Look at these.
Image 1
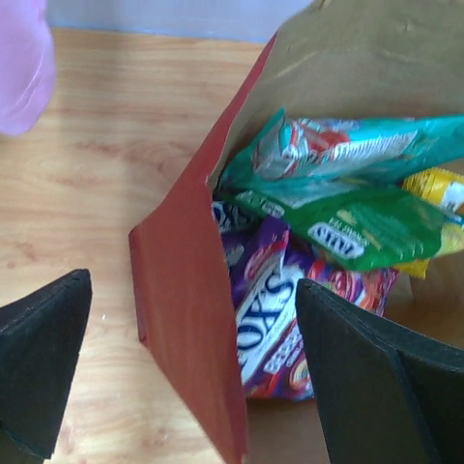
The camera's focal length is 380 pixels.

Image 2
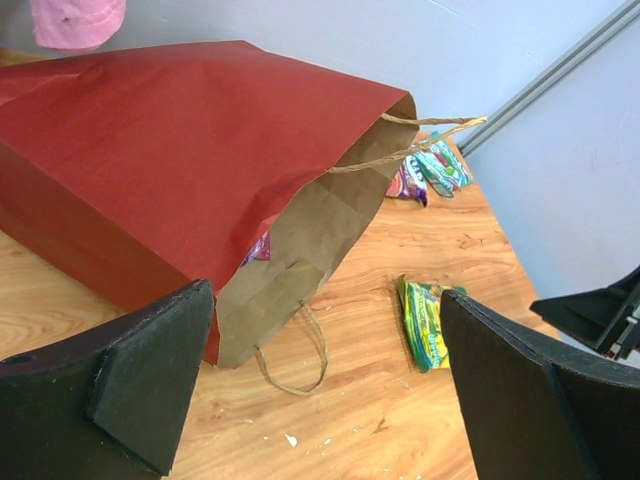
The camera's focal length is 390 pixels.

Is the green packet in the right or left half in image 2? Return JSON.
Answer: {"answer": "right"}
